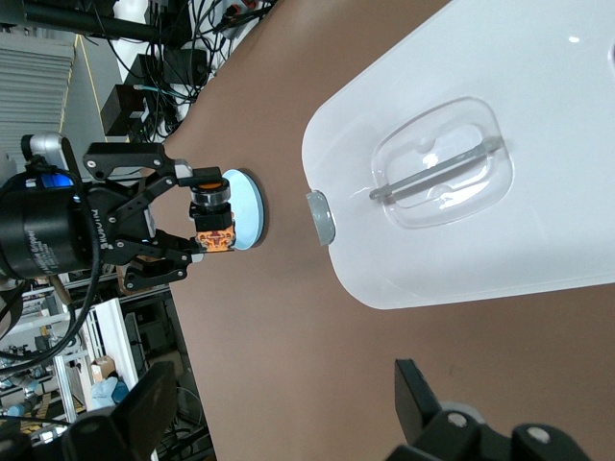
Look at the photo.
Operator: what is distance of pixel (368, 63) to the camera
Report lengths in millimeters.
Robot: 542
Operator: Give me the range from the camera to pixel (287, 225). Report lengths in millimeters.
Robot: 750
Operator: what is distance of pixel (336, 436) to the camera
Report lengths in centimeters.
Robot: 74.5
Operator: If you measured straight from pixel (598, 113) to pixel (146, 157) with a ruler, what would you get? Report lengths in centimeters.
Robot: 33.6
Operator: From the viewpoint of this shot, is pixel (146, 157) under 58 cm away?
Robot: Yes
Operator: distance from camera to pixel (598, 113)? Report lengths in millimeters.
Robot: 238
